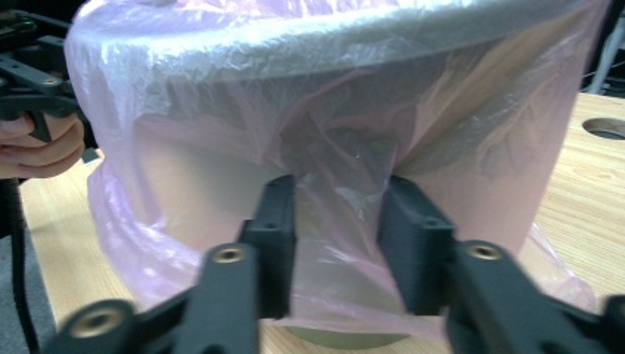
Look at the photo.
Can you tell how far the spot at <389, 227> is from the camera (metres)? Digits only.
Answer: 0.089
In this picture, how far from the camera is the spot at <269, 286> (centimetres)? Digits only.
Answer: 7.4
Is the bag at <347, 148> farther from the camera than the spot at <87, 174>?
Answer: Nope.
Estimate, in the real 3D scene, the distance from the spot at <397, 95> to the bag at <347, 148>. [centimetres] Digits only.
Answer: 2.0
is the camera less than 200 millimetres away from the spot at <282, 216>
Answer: Yep.
